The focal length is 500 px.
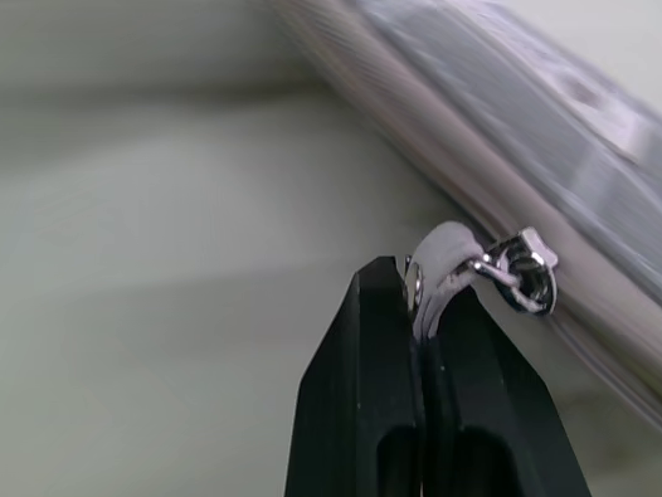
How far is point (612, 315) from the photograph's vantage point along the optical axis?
0.07 metres

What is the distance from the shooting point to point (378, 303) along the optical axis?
0.239 feet

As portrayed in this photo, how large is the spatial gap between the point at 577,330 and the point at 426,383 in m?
0.03

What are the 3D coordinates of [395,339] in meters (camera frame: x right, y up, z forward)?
(0.009, -0.012, 0.067)

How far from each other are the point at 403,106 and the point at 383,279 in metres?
0.03

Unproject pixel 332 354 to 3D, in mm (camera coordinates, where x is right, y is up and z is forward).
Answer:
(0, -14, 68)

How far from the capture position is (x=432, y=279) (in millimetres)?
71

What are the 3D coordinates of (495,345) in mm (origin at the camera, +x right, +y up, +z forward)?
(22, -13, 67)

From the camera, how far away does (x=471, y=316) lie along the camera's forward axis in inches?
2.77

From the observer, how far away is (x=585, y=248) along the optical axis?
0.236ft

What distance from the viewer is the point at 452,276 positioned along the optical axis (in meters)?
0.07

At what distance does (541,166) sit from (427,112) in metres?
0.02

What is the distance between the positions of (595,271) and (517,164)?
0.02m

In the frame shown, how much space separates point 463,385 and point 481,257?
0.060 feet

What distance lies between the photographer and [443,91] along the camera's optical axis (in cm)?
8.8

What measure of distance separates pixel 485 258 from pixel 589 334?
0.02 meters

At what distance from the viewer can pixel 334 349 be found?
0.224 feet

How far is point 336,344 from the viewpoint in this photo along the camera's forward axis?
6.9cm
